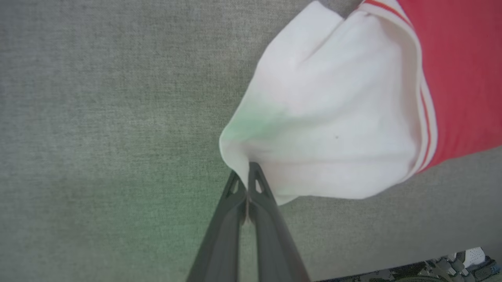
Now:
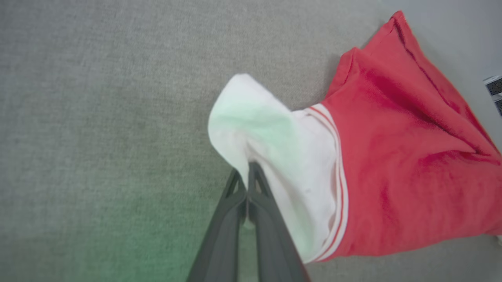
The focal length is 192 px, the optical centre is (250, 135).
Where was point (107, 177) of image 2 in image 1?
[174, 42]
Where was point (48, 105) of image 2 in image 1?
out of view
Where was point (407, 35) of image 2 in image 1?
out of view
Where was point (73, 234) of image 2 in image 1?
[152, 98]
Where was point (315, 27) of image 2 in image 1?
out of view
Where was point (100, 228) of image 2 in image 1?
[175, 93]
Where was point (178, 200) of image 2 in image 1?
[248, 66]
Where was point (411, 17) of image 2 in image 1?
out of view
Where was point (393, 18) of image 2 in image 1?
out of view
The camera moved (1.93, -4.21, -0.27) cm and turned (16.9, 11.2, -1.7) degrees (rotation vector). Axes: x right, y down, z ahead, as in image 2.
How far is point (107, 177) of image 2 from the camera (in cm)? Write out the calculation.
Match in image 1: (174, 42)
Lens distortion: small
With the camera's turn undone = (174, 42) rotated by (-16.9, -11.2, 1.7) degrees = (139, 97)
Shift in y = 97 − 177 = -80 px
Pixels from centre = 97 − 135 = -38 px
Depth = (focal length × move down − pixels from centre × move ahead) ÷ shift = (192 × (-4.21) − (-38) × (-0.27)) ÷ (-80) = (-808.32 − 10.26) ÷ (-80) = -818.58 ÷ (-80) = 10.2 cm
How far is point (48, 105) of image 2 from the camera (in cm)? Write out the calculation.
Match in image 1: out of view, so can't triangulate
Depth by eye ≈ 10.0 cm
